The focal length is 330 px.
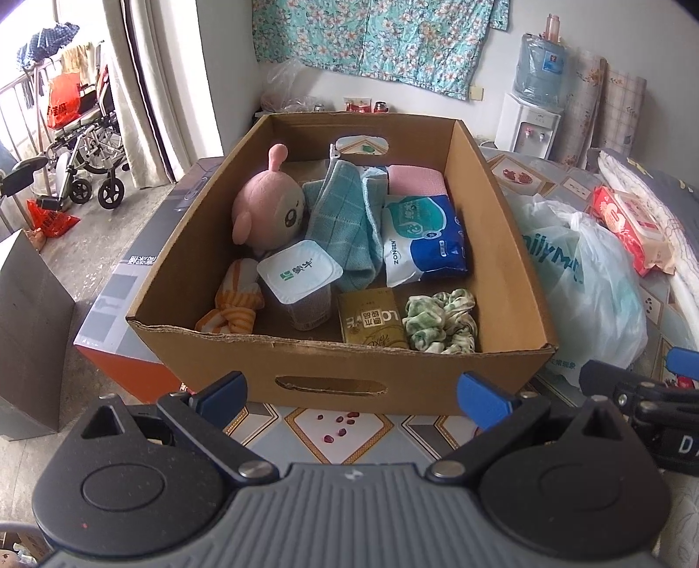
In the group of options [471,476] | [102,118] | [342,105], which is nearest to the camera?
[471,476]

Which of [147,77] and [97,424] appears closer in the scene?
[97,424]

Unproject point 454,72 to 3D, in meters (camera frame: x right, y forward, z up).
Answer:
(0.552, 1.438, 1.255)

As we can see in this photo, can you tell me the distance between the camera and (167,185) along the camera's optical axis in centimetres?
153.2

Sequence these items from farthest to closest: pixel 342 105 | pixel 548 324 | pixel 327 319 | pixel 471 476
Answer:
pixel 342 105, pixel 327 319, pixel 548 324, pixel 471 476

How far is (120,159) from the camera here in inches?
55.51

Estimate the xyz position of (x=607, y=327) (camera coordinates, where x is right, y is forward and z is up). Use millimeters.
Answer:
(222, 226, -25)

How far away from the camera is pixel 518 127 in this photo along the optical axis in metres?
1.43

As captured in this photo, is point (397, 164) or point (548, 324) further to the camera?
point (397, 164)

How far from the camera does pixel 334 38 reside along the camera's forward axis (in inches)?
54.32

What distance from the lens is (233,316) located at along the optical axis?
1.052 feet

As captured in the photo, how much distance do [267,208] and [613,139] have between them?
2073 mm

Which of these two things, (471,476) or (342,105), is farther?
(342,105)

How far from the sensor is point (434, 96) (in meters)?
1.61

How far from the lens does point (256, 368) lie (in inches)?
9.39

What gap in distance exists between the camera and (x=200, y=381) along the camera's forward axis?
0.894 ft

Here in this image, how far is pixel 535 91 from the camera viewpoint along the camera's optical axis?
4.107ft

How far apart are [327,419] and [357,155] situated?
39.5 centimetres

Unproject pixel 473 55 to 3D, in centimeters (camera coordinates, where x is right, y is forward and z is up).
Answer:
(64.7, 133.5, 132.5)

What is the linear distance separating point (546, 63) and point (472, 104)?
1.848 feet

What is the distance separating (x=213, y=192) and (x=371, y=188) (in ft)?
0.57

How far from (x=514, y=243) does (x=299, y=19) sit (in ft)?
6.13

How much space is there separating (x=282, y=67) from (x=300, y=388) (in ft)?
6.27
